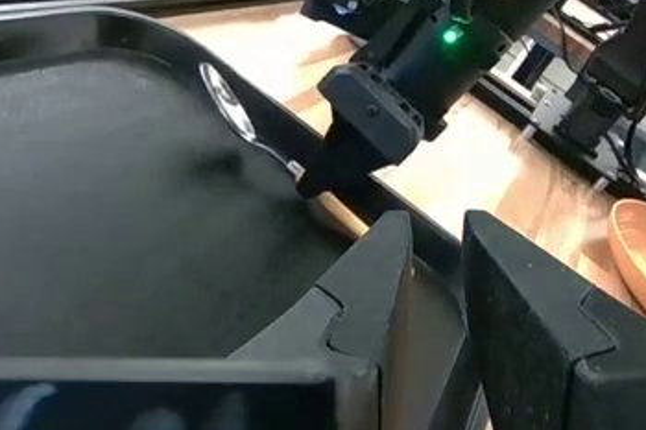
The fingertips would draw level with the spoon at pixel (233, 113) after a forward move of 30.3 cm.
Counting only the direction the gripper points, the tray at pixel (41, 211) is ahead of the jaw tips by 15.9 cm.
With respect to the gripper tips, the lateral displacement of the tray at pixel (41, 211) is 17.8 cm left.
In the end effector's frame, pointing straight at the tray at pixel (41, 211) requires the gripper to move down.
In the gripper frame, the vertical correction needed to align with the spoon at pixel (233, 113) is 7.3 cm down.
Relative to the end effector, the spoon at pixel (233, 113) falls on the left.
